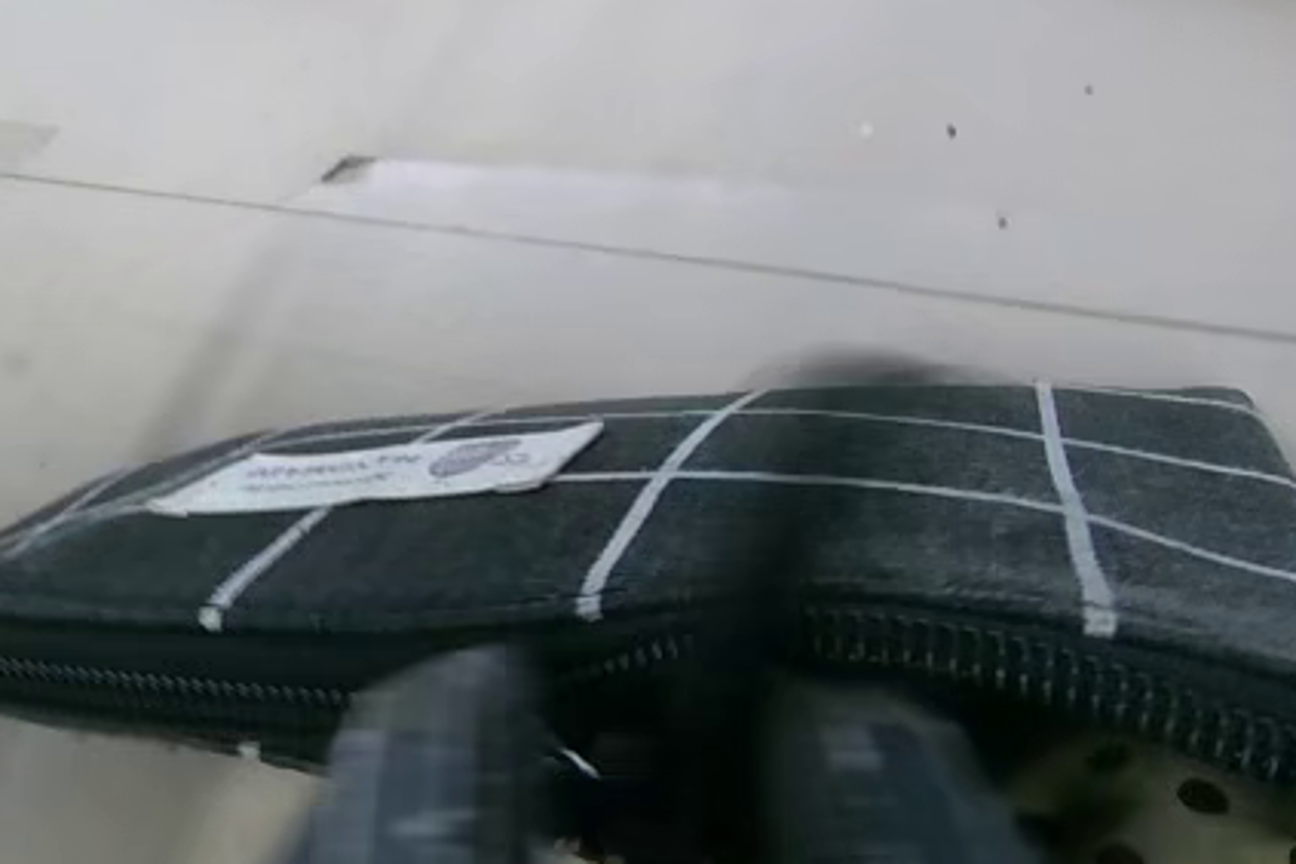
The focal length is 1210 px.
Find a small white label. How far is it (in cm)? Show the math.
Pixel: (372, 467)
Edges: (162, 494), (574, 455)
Size in pixels = sqrt((574 - 162)^2 + (494 - 455)^2) = 414 px
Actual size ≈ 5.1 cm
Distance from the camera = focal length * actual size / size in pixels = 1210 * 5.1 / 414 = 14.9 cm
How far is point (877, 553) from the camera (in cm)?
9.8
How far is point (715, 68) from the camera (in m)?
0.258
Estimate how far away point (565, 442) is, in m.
0.137
